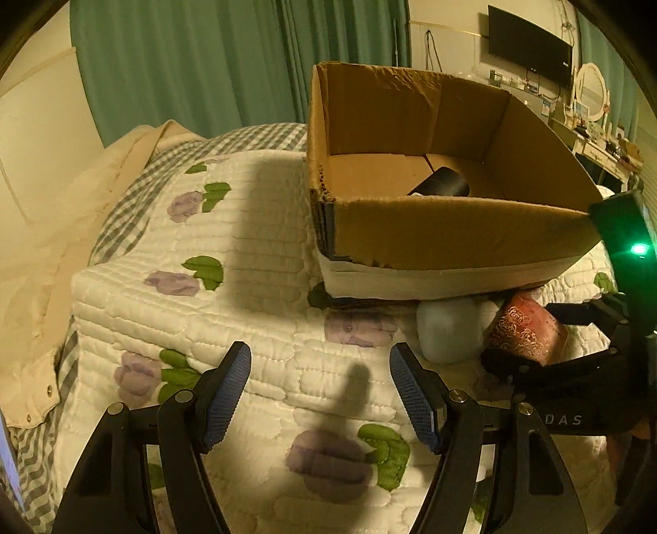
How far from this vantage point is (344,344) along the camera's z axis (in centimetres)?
15.6

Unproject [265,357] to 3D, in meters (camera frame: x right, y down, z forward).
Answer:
(-0.030, 0.043, 0.134)

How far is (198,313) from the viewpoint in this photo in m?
0.14

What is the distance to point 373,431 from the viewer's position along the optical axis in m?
0.12

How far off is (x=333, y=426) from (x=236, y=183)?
234 mm

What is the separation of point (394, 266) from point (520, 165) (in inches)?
8.69

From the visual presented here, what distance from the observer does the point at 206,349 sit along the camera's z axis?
130mm

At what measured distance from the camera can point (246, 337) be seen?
0.14 meters

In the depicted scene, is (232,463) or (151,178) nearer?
(232,463)

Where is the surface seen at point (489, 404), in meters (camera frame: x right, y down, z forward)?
(0.111, 0.080, 0.122)

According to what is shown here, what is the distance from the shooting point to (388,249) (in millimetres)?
104

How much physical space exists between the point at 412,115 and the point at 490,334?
0.22 metres

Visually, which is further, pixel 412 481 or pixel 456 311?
pixel 456 311

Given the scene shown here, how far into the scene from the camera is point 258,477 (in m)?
0.09

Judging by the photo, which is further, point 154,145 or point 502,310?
point 154,145

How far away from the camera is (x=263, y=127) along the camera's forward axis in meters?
0.37

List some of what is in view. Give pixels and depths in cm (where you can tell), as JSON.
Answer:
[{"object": "cream jacket", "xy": [49, 247]}, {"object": "black cylinder", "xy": [442, 183], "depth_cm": 20.3}, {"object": "floral quilt", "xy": [205, 288], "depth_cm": 17.6}, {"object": "red box", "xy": [528, 331], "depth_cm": 14.1}]

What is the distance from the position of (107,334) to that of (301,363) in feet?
0.46
